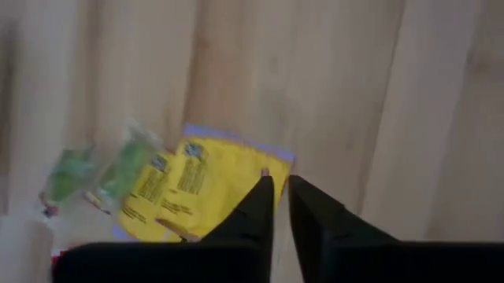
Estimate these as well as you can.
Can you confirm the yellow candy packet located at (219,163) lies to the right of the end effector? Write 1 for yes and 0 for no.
0
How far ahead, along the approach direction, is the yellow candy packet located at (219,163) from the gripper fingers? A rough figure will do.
7 cm
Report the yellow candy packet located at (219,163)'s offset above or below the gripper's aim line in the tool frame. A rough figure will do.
down by 2 cm
